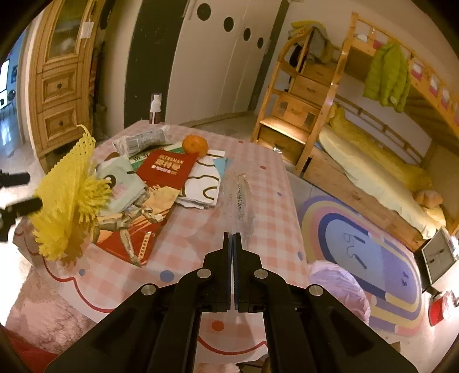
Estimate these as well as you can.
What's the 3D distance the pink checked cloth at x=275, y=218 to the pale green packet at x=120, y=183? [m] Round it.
Around 0.23 metres, point to point.
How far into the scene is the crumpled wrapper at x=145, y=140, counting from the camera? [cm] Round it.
It's 27 centimetres away.
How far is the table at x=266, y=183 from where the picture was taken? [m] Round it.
Somewhere near 0.35 metres.
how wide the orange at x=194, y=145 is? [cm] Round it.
I'd say 5 centimetres.
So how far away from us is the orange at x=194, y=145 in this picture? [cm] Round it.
The camera is 28 centimetres from the orange at x=194, y=145.
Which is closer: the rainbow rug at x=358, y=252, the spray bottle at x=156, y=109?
The spray bottle is nearer.
